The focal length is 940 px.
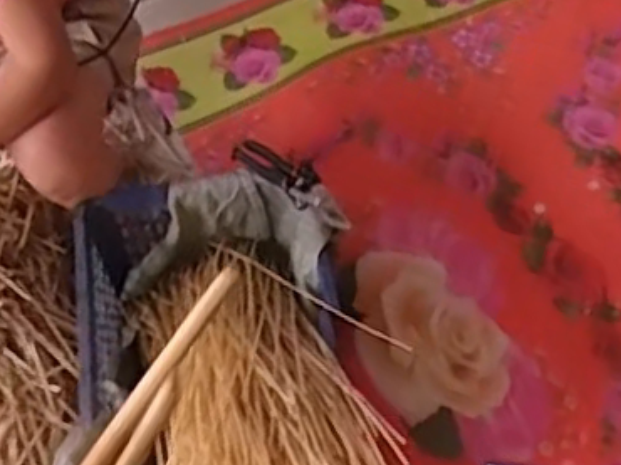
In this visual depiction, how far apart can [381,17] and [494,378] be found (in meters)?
0.840

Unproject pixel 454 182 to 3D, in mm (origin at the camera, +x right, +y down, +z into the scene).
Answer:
(252, -88, 1655)

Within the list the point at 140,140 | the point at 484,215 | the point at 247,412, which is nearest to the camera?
the point at 247,412

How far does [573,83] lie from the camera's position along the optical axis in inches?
71.28

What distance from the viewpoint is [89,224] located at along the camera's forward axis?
136.4 centimetres

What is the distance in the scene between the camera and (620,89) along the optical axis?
1784mm

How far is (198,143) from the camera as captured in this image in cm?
181.3

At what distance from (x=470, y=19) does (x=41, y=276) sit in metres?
1.006

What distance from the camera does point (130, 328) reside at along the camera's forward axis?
1431mm

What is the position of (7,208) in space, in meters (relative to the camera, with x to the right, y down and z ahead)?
(-0.478, -0.036, 1.519)

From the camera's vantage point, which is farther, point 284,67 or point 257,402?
point 284,67

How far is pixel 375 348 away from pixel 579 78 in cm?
73.7

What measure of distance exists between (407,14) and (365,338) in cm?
81.2

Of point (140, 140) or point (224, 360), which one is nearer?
point (224, 360)

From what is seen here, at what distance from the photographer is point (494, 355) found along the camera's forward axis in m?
1.470

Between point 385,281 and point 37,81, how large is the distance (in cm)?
61.1

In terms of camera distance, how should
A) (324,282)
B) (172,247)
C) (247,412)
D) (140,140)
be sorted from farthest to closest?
1. (140,140)
2. (172,247)
3. (324,282)
4. (247,412)

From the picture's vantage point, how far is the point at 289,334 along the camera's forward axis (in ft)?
3.996

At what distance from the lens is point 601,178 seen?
166.8cm

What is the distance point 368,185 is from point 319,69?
0.338 meters

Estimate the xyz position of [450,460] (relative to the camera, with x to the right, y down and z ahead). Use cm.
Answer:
(20.8, 33.9, 138.2)

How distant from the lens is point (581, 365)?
4.807 feet
